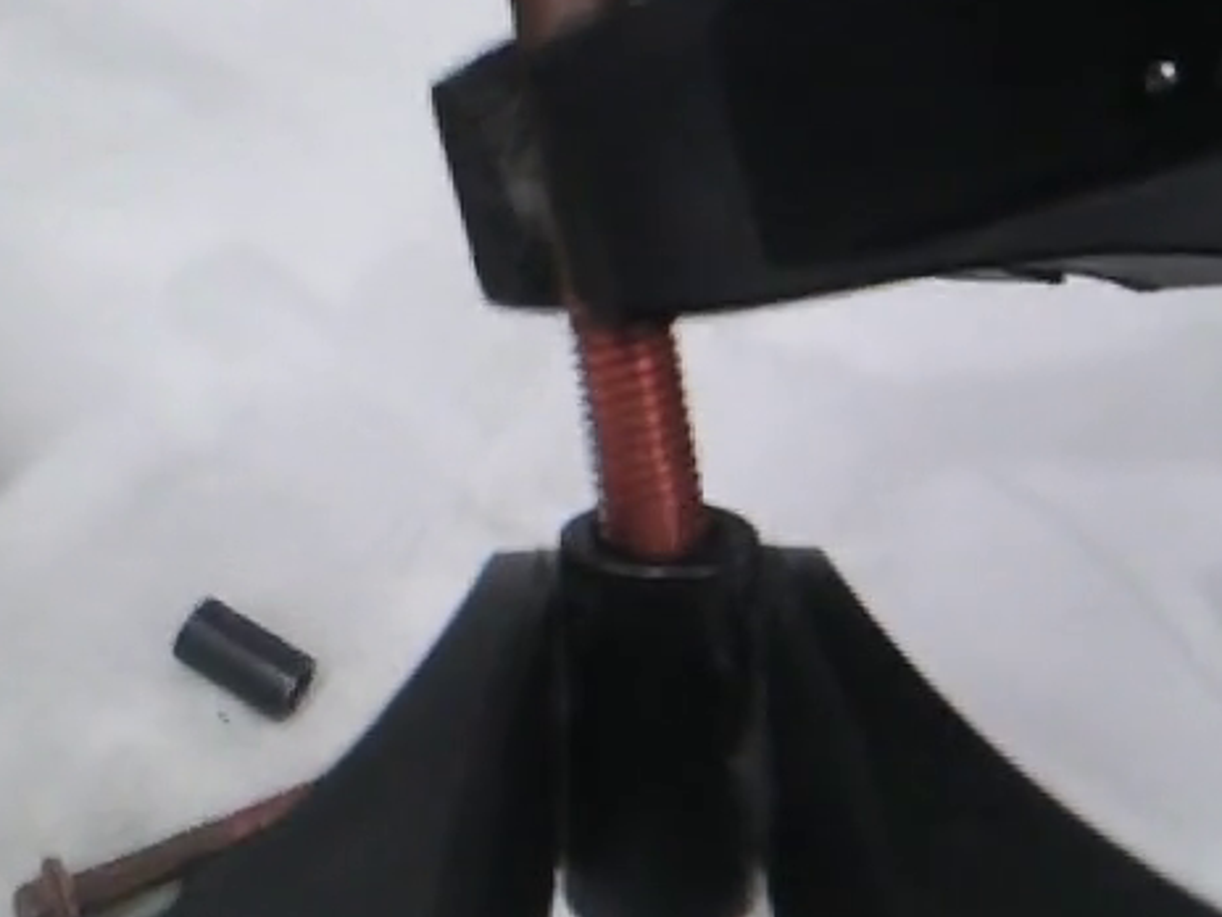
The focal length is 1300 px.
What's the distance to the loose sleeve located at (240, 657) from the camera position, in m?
That's 0.335 m.
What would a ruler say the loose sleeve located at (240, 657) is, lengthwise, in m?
It's 0.037 m long.
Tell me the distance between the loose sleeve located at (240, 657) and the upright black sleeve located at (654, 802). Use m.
Approximately 0.262 m.
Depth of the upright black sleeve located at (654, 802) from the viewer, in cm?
Around 10.0 cm.
